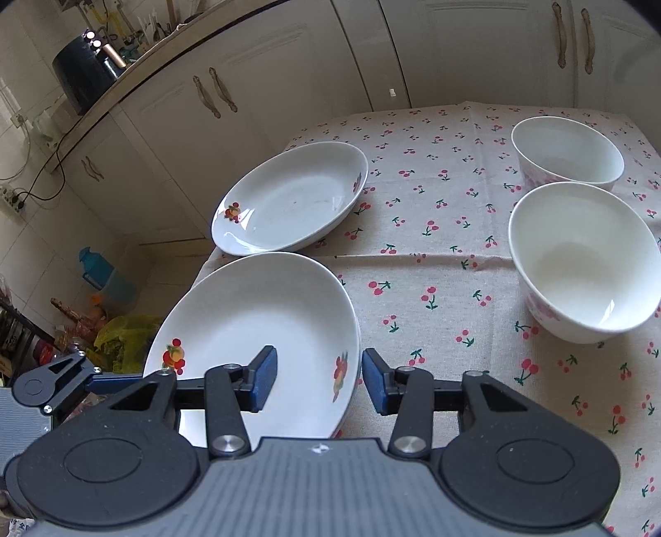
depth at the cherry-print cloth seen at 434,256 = 22.5 cm
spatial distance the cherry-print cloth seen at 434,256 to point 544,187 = 10.1 cm
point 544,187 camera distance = 15.8 cm
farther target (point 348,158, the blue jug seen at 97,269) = the blue jug seen at 97,269
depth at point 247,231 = 34.4 cm
